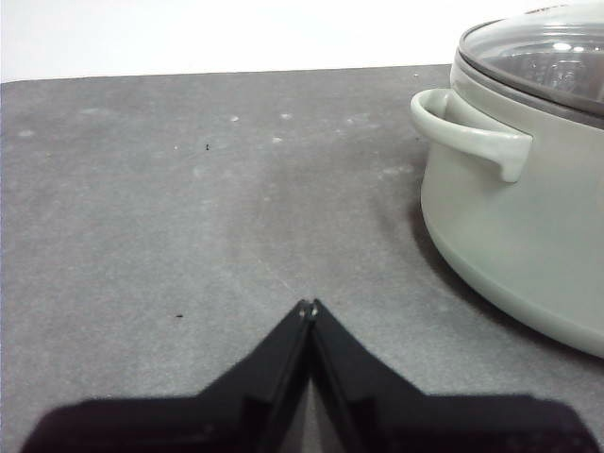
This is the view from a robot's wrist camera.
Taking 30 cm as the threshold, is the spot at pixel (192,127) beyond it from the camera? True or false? True
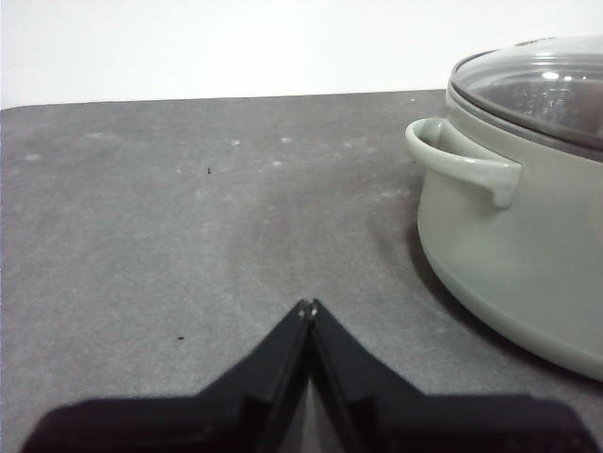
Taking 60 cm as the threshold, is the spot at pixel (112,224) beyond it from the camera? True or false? False
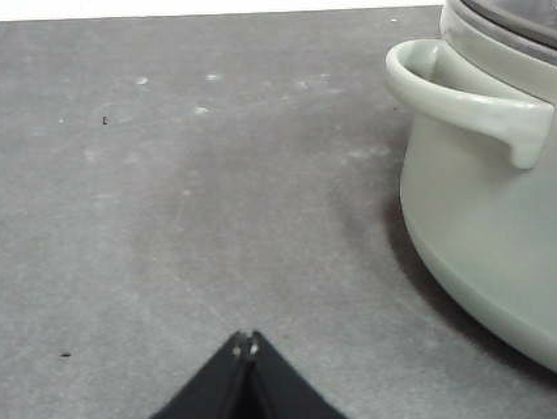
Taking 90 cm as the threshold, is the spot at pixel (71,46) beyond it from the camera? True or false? False
